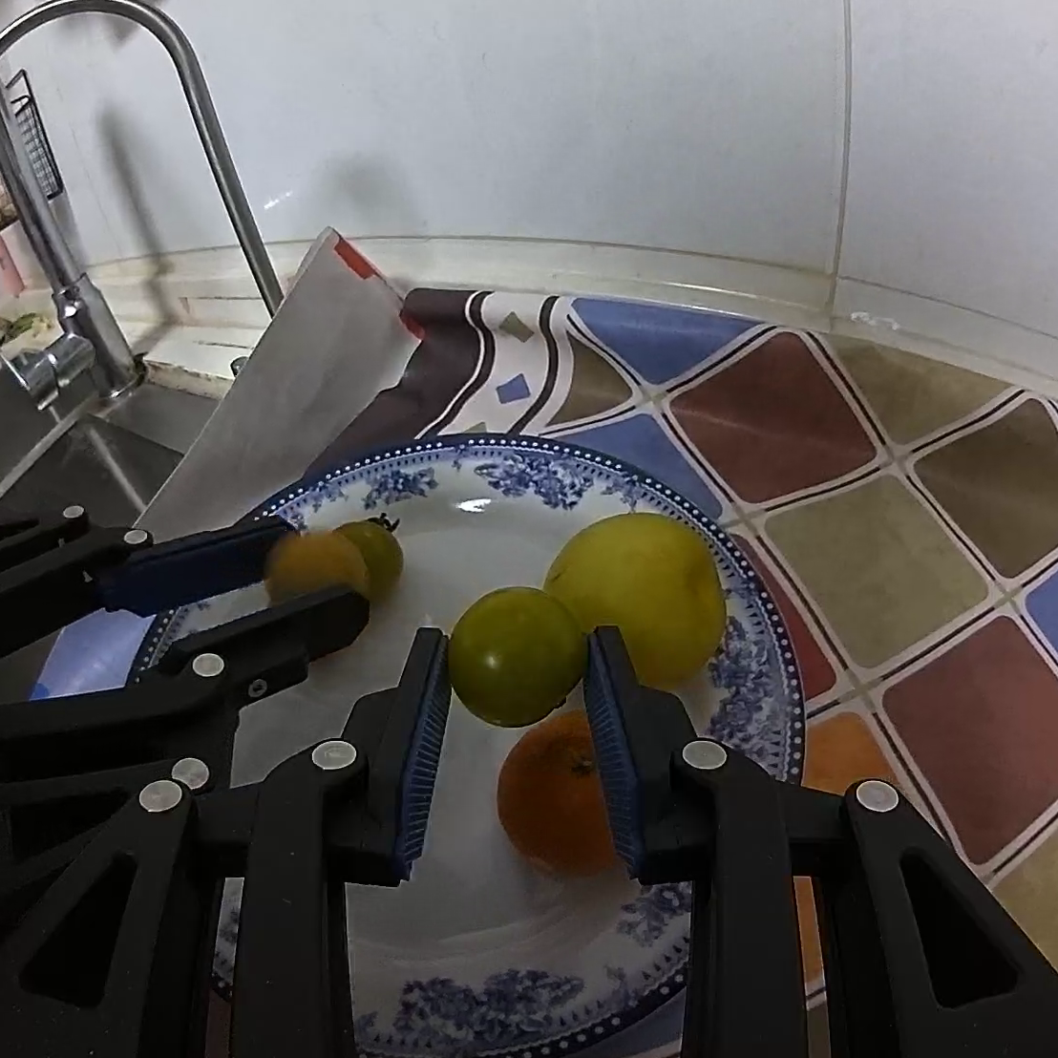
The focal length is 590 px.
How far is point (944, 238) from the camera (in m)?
0.168
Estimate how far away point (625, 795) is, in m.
0.075
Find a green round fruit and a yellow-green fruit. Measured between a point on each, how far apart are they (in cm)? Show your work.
Green round fruit: at (516, 648), depth ~ 10.9 cm
Yellow-green fruit: at (643, 576), depth ~ 13.9 cm
Gap across the image ~ 3.2 cm
Depth gap = 13.9 - 10.9 = 3.0 cm
Total distance = sqrt(gap across the image**2 + depth gap**2) = sqrt(3.2**2 + 3.0**2) = 4.4 cm
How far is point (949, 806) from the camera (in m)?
0.115
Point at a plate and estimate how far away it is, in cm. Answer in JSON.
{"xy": [478, 959], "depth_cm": 10.9}
